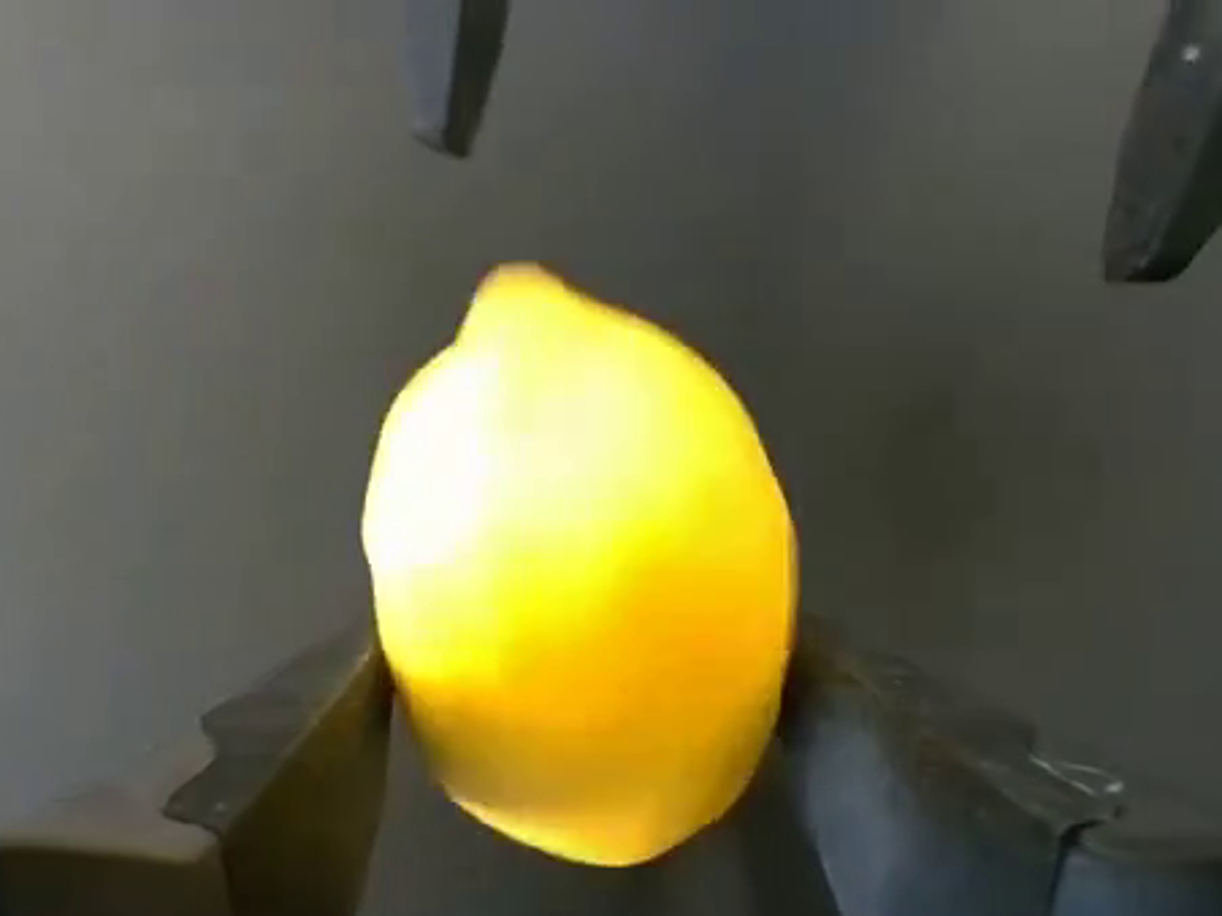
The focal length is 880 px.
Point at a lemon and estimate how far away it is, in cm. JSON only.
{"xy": [581, 527], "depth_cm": 7.6}
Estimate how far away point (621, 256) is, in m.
0.159
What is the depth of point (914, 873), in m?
0.078
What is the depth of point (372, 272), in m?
0.164
